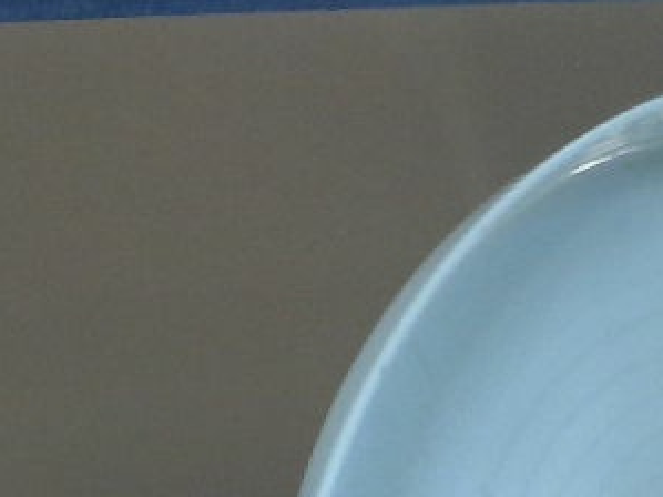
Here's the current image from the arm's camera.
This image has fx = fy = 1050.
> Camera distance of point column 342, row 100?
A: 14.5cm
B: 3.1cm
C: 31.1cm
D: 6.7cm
C
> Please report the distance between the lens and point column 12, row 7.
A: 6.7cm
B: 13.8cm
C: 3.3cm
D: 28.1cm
D
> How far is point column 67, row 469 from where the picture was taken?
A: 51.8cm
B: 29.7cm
B
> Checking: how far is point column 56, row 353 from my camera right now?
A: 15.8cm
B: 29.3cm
B
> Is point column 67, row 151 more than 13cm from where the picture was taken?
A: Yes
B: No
A
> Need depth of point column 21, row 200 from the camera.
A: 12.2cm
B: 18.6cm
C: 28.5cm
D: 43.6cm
C
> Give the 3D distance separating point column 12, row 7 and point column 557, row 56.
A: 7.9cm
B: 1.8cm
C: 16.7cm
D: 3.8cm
C
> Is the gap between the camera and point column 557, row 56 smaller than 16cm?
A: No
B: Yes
A
